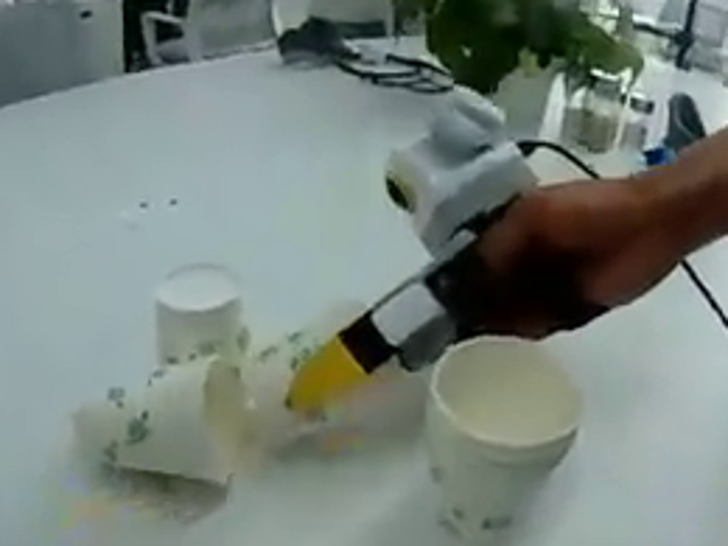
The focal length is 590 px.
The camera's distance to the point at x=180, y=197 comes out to 25 in.
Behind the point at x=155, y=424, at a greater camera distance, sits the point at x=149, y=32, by 80 in.
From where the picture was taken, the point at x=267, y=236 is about 22 in away.
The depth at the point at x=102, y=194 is 25 in.
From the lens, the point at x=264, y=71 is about 44 in away.
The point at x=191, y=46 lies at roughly 90 in from the camera.
